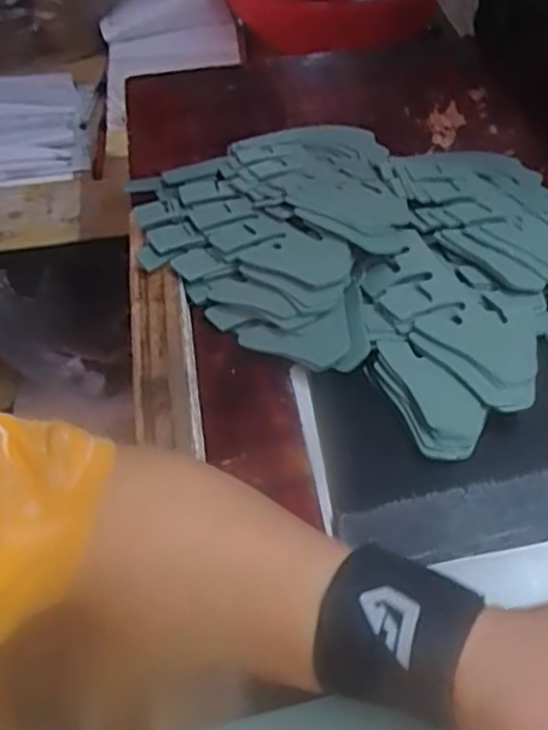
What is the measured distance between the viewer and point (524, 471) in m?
0.416

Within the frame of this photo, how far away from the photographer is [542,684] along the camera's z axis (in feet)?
0.732

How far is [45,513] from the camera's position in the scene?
0.304m

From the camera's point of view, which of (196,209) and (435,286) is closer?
(435,286)

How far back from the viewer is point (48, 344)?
3.731 feet

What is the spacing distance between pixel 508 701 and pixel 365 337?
263 millimetres

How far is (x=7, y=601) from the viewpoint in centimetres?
28.3

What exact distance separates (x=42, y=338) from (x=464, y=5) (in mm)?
753

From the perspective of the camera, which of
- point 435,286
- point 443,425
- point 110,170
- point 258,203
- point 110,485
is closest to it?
point 110,485

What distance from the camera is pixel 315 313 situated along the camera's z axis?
465 millimetres

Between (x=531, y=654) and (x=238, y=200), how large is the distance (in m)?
0.389

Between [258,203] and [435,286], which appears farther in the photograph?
[258,203]

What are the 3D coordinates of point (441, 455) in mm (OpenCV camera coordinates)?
(99, 53, 417)

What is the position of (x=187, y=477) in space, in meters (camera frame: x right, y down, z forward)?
(-0.034, 0.046, 0.316)

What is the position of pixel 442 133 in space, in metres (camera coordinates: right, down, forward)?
(0.152, -0.210, 0.623)

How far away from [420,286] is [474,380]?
80mm

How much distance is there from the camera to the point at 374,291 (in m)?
0.472

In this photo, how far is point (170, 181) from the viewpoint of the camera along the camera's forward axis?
0.562 metres

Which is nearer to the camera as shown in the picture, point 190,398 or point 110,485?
point 110,485

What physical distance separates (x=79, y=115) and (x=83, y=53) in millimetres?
132

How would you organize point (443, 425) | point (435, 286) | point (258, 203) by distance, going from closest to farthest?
point (443, 425) → point (435, 286) → point (258, 203)

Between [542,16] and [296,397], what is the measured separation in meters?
0.623

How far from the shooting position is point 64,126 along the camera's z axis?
3.213 ft
